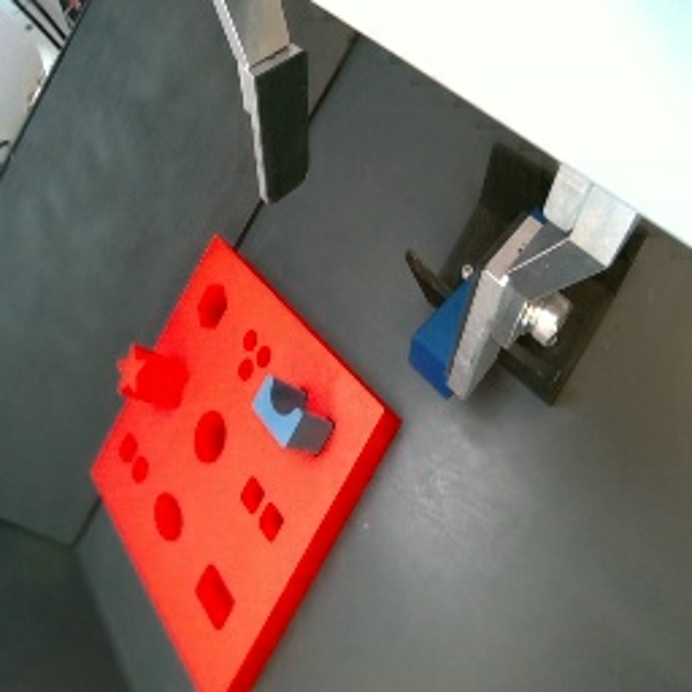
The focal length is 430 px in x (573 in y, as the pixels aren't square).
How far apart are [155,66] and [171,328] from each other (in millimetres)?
196

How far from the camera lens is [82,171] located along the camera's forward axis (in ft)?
1.385

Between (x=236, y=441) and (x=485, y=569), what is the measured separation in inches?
8.54

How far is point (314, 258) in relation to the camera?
0.434 metres

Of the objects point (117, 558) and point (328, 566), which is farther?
point (117, 558)

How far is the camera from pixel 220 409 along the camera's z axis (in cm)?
38.6

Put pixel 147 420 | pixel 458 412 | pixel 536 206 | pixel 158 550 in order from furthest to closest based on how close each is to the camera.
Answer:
1. pixel 147 420
2. pixel 158 550
3. pixel 458 412
4. pixel 536 206

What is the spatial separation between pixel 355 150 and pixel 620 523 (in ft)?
1.105

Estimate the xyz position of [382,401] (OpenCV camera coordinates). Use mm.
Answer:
(38, 33, 362)

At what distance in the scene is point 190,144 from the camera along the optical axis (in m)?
0.440

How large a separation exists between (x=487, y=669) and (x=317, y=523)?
14.7cm

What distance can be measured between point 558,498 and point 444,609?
10.6 cm

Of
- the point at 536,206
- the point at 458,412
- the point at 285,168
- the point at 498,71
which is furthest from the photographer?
the point at 458,412

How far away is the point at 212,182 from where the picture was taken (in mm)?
453

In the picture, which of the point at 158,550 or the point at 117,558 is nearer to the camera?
the point at 158,550

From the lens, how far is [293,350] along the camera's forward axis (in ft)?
1.197

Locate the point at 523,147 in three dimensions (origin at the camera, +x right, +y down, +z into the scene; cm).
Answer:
(16.1, -13.2, 36.6)

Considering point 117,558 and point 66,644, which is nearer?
point 66,644

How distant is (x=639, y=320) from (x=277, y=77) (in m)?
0.306

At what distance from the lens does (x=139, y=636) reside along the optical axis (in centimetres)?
43.7

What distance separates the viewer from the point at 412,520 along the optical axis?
0.347m

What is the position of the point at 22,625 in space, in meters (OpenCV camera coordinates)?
(-0.311, 0.205, 0.415)

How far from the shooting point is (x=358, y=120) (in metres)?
0.443
